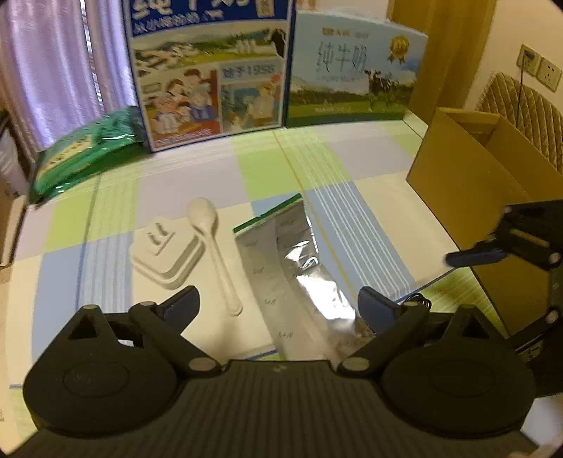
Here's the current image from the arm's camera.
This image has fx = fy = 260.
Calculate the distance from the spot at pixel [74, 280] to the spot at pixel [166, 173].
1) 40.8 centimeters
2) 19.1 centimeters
2
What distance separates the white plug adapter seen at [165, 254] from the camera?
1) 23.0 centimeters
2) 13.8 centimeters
1
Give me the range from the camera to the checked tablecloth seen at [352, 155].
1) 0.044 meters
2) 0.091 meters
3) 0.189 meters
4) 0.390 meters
4
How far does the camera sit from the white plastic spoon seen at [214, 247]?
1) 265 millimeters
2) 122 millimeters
1
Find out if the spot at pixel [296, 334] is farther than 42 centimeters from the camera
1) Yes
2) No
2
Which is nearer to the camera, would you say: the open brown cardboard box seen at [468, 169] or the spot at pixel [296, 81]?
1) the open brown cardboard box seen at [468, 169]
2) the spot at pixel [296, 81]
1
